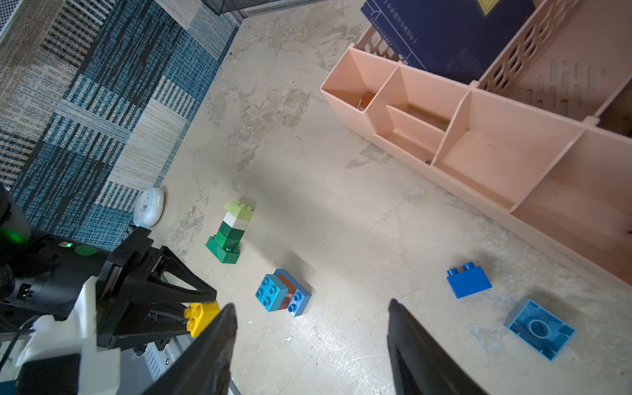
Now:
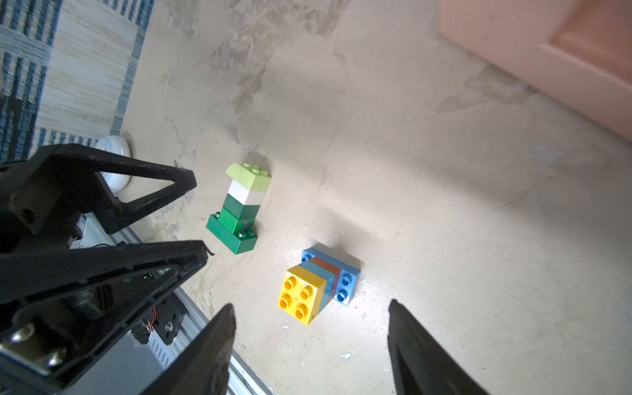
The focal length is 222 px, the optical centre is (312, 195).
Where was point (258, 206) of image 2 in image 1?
[242, 232]
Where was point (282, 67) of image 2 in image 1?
[267, 144]
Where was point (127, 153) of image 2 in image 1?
[162, 200]
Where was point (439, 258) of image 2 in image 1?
[346, 257]
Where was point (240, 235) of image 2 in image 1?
[227, 249]
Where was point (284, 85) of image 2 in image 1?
[268, 154]
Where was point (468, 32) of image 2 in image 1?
[354, 127]
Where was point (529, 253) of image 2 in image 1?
[393, 249]
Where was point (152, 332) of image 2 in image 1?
[149, 344]
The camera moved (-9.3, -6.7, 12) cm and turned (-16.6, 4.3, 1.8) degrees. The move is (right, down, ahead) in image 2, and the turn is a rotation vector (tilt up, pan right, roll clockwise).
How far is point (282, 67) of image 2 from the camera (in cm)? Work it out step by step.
In image 1: (267, 144)
Lens distortion: small, but non-square pixels can throw off triangulation
Depth ≈ 29.4 cm
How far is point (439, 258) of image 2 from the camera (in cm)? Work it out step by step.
In image 1: (346, 257)
Lens distortion: small
Corrected for the turn = (346, 257) rotated by (16.6, -4.3, -1.8) degrees = (329, 190)
Parallax in x = 329 - 439 = -110 px
Pixels from centre = 329 - 312 = 17 px
Depth = (focal length × move right - pixels from centre × move ahead) / parallax = (222 × (-9.3) - 17 × 12) / (-110) = (-2064.6 - 204) / (-110) = -2268.6 / (-110) = 20.6 cm
